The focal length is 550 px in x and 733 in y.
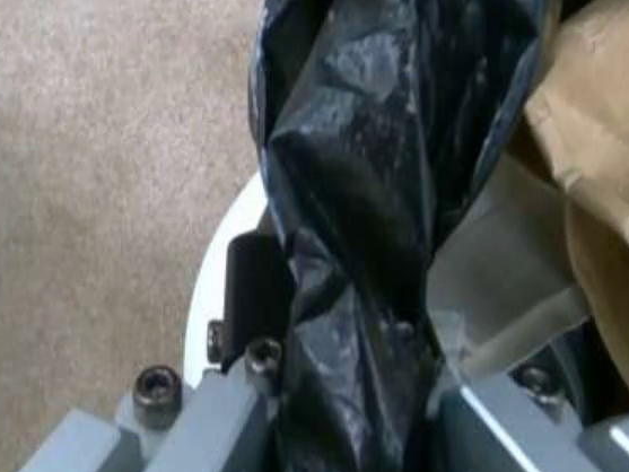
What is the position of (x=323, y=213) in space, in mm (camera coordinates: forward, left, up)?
(98, -1, 3)

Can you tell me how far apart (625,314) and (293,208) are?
3.34 inches

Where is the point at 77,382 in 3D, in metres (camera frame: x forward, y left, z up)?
(0.457, 0.204, -0.095)

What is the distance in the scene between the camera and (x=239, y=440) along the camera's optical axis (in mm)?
88

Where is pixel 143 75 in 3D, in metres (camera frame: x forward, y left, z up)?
(0.629, 0.201, 0.142)

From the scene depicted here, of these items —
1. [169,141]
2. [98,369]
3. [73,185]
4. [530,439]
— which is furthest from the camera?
[169,141]

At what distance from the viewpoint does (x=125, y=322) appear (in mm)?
493

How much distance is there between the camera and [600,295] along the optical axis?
132 millimetres

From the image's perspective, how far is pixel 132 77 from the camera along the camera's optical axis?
2.044ft

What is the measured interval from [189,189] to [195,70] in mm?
138

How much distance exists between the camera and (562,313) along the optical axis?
0.14m

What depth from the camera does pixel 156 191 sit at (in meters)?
0.56

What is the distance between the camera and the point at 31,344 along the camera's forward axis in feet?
1.51

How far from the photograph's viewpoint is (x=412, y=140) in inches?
3.76

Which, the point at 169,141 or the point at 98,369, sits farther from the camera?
the point at 169,141

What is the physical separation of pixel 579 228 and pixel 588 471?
5.8cm

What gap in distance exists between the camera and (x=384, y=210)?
0.10m

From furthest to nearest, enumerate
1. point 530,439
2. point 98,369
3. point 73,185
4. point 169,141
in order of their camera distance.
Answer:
point 169,141, point 73,185, point 98,369, point 530,439

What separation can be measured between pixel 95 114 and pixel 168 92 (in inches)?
3.43

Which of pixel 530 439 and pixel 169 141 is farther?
pixel 169 141

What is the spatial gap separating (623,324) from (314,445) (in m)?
0.08

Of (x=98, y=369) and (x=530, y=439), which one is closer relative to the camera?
(x=530, y=439)

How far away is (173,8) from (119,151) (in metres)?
0.20
